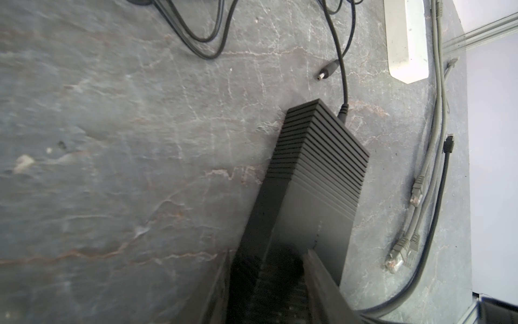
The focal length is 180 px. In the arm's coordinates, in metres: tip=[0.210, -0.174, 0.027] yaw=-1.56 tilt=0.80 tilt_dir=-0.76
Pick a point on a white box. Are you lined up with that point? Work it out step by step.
White box: pixel (404, 39)
Where the gripper would land if lowered vertically: (260, 264)
Gap right in the picture ≈ 0.200 m
Gap up in the picture ≈ 0.190 m
Picture right, in the arm's axes = (cos(yaw), sin(yaw)) = (cos(-1.56), sin(-1.56)) = (0.011, -1.000)
Picture up, in the arm's axes = (-sin(yaw), cos(yaw)) = (1.000, 0.011)
Move = gap right * picture right + gap up * picture up = 0.200 * (0.011, -1.000) + 0.190 * (1.000, 0.011) = (0.192, -0.198) m
Target = tip + move = (0.210, -0.174) + (0.192, -0.198) = (0.402, -0.372) m
Length of the move = sqrt(0.192^2 + (-0.198)^2) = 0.276 m
Lined up (within 0.02 m)? 0.276 >= 0.02, so no
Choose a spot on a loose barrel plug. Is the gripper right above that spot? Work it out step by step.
Loose barrel plug: pixel (327, 73)
Where the gripper would land if lowered vertically: (260, 264)
Gap right in the picture ≈ 0.075 m
Gap up in the picture ≈ 0.121 m
Picture right, in the arm's axes = (cos(yaw), sin(yaw)) = (cos(-1.56), sin(-1.56)) = (0.011, -1.000)
Picture up, in the arm's axes = (-sin(yaw), cos(yaw)) = (1.000, 0.011)
Move = gap right * picture right + gap up * picture up = 0.075 * (0.011, -1.000) + 0.121 * (1.000, 0.011) = (0.122, -0.074) m
Target = tip + move = (0.210, -0.174) + (0.122, -0.074) = (0.332, -0.248) m
Length of the move = sqrt(0.122^2 + (-0.074)^2) = 0.143 m
Lined up (within 0.02 m)? 0.143 >= 0.02, so no
